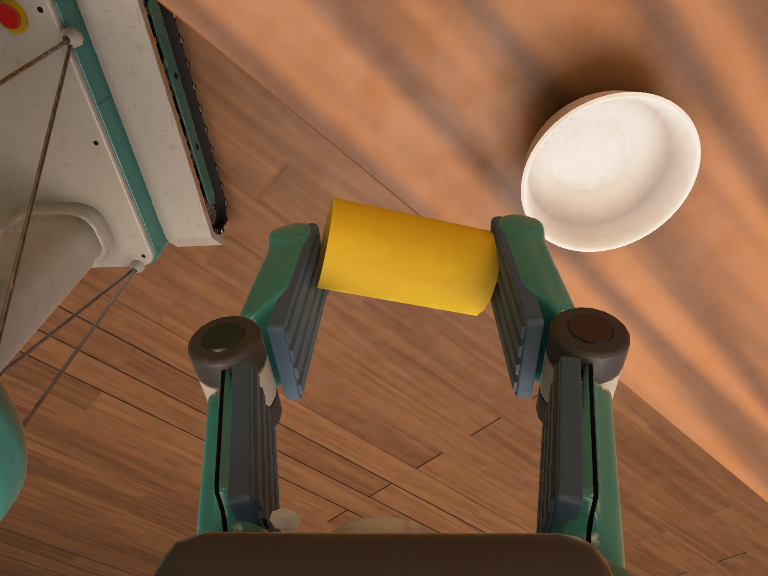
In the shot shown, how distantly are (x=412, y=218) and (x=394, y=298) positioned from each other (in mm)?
21

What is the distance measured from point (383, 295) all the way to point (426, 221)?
0.02m

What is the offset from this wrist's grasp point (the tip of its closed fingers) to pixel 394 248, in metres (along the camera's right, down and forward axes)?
(-0.003, -0.008, -0.012)

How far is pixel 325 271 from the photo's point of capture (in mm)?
123

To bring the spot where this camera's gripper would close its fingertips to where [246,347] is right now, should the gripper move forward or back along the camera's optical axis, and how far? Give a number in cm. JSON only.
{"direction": "back", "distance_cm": 3.5}

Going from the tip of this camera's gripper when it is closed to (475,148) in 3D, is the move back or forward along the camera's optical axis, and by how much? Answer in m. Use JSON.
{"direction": "forward", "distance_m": 0.150}

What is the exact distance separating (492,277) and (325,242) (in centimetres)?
4.3

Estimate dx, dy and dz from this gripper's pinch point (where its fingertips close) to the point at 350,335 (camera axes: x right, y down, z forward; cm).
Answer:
(-10.0, 13.5, 128.4)

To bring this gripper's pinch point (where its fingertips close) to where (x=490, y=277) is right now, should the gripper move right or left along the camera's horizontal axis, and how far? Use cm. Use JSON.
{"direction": "right", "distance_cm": 2.1}

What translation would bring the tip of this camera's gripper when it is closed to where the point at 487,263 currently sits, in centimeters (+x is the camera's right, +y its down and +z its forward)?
(2.1, -0.5, -0.8)

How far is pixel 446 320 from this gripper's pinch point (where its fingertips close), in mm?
1253

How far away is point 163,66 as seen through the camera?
0.89 meters

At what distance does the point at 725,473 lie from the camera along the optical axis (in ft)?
5.75

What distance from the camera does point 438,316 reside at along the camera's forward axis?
4.486 ft

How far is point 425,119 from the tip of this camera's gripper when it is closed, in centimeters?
16.9

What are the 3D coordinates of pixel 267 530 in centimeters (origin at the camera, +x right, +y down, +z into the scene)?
(-1.9, 4.1, 8.4)

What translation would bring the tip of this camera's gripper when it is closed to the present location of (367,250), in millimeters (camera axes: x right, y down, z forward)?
(-10, -8, -14)

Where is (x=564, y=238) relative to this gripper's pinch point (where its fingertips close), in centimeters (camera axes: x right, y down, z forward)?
(9.4, -2.6, 14.4)

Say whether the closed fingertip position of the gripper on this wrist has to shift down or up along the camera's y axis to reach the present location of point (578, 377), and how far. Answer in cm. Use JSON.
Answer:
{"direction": "down", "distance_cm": 1.7}

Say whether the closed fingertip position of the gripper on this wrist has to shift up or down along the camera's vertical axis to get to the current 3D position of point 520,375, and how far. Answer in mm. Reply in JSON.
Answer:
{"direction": "down", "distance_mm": 21}
